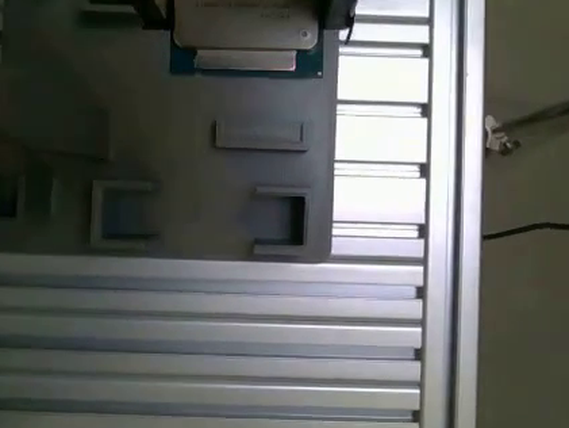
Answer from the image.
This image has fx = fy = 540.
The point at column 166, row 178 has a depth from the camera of 342 millimeters.
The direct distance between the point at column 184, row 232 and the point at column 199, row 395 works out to 106 millimeters.
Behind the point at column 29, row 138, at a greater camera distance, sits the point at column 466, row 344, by 131 millimeters.
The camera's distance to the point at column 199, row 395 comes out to 354 millimeters.
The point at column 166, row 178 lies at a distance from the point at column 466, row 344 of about 221 millimeters.
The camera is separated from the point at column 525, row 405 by 1166 millimeters.
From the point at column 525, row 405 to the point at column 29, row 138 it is 1214 millimeters.
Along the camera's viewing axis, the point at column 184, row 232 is 344 millimeters out.
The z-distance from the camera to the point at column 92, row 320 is 351 millimeters.
